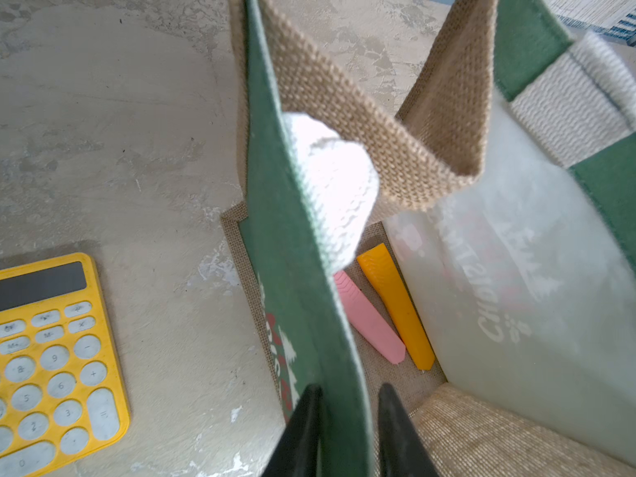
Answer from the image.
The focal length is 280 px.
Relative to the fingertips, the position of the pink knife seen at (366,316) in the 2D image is higher.
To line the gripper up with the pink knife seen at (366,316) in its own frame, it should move 2 cm right and 11 cm down.
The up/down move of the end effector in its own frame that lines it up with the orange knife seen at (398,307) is 11 cm down.
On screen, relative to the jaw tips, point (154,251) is higher.
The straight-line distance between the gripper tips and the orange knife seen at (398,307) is 22 cm.
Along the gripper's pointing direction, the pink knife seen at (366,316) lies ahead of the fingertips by 16 cm.
